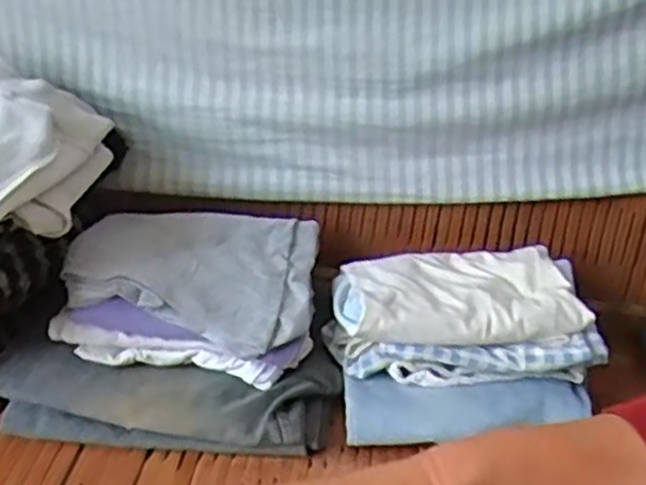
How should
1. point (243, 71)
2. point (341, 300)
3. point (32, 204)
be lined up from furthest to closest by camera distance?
point (243, 71)
point (341, 300)
point (32, 204)

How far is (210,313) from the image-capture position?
27.47 inches

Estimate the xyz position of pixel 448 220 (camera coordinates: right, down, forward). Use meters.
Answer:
(0.139, -0.024, 0.852)

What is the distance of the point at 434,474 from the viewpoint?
0.959 ft

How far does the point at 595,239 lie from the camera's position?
0.865 m

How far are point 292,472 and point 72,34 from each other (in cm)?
51.0

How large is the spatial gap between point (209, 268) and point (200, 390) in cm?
11.5

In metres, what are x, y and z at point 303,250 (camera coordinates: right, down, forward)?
(-0.020, 0.008, 0.794)

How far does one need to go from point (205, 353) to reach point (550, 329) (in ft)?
1.053

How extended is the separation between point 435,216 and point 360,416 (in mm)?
260

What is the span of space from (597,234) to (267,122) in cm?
38.8

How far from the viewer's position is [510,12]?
2.543 ft

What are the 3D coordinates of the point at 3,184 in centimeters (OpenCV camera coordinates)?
(-25.5, -4.6, 62.2)

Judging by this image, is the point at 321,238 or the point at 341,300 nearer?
the point at 341,300

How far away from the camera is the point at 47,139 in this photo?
680 millimetres

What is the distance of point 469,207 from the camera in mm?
845

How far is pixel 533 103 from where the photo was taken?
31.21 inches

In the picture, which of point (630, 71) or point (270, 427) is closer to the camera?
point (270, 427)

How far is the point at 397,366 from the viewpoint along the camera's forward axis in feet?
2.341

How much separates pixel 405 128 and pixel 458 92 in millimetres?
66

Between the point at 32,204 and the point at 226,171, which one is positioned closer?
the point at 32,204

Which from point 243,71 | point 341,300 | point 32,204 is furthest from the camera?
point 243,71

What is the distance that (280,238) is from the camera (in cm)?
79.5
